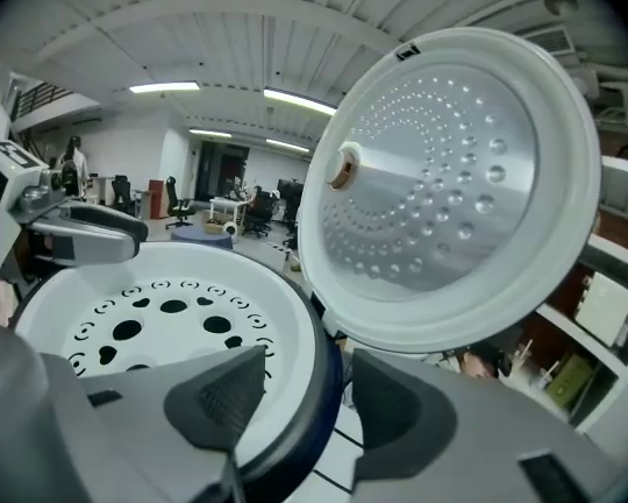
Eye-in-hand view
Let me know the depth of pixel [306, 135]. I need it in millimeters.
Approximately 4347 mm

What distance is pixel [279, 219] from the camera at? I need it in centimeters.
Approximately 651.3 cm

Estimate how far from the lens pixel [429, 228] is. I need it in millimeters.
Approximately 98 mm

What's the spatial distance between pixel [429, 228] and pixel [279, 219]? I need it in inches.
Approximately 262.4 in

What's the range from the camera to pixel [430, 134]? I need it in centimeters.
Approximately 10.1 cm

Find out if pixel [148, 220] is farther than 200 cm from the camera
Yes

